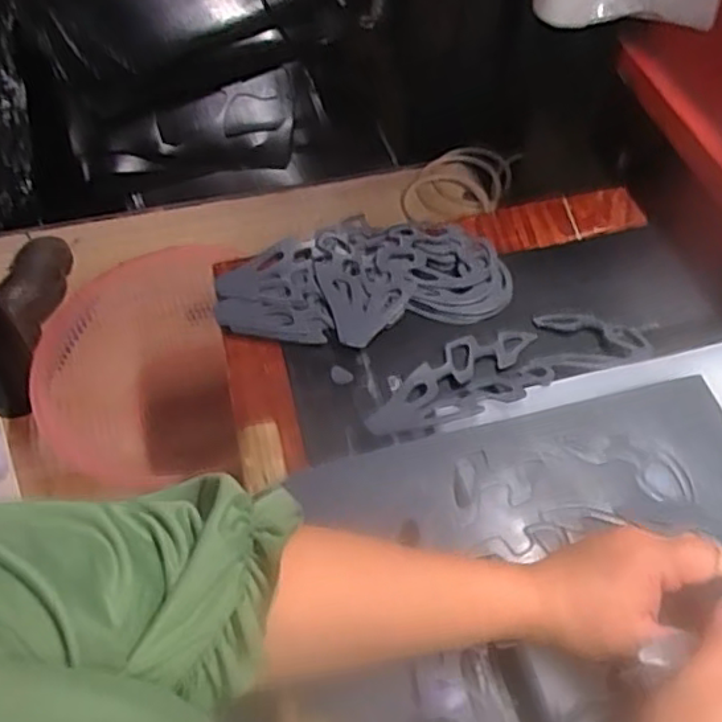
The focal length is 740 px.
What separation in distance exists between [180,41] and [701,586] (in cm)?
148.6

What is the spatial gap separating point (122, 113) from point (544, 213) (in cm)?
101.0

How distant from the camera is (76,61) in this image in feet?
4.956

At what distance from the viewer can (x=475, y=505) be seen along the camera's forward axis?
516mm

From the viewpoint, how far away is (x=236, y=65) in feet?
5.077

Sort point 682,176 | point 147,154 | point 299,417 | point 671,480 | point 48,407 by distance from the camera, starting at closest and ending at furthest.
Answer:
1. point 671,480
2. point 299,417
3. point 682,176
4. point 48,407
5. point 147,154

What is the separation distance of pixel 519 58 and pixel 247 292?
108.4 centimetres

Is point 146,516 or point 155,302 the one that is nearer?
point 146,516

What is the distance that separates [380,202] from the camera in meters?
1.146

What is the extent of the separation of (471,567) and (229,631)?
14.0 centimetres

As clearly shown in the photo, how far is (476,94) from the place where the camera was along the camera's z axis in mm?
1610

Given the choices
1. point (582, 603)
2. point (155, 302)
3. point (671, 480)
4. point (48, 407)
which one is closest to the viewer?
point (582, 603)

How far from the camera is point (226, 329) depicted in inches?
25.37

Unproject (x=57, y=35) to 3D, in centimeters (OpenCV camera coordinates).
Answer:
(-66.4, -71.3, 158.3)

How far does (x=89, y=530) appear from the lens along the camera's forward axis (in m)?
0.340

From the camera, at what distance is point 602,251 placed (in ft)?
2.358

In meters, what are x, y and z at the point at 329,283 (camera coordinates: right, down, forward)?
(-0.028, -0.070, 0.666)

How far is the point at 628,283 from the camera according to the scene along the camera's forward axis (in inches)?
27.41

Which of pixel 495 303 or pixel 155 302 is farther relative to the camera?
pixel 155 302

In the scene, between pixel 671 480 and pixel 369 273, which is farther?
pixel 369 273

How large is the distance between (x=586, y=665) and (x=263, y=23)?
1469 mm

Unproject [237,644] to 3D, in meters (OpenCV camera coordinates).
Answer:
(-0.058, 0.133, 0.355)

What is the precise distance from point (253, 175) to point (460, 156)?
0.411 metres
